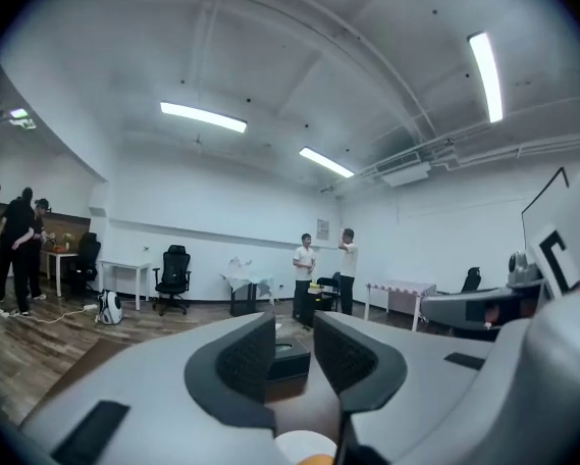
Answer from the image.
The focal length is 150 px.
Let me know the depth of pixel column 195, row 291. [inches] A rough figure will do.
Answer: 117 in
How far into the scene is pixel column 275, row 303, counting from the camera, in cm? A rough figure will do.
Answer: 371 cm
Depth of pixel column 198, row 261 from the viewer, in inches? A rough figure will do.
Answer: 121 in
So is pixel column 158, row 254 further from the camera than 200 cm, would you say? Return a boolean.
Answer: true
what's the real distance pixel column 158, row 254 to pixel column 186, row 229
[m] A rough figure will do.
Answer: 0.80 m
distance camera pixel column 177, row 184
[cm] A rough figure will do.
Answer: 292 cm
